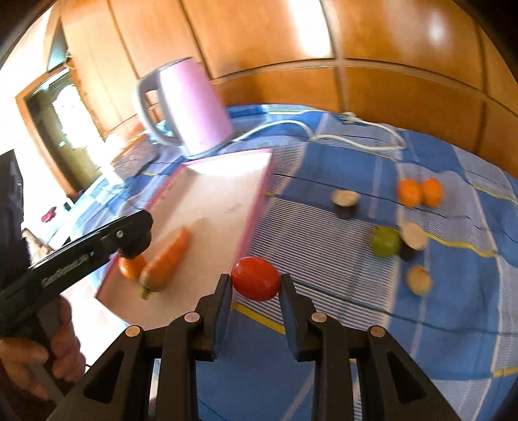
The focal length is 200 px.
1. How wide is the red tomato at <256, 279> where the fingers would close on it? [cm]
3.0 centimeters
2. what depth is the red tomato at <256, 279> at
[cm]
11.0 centimeters
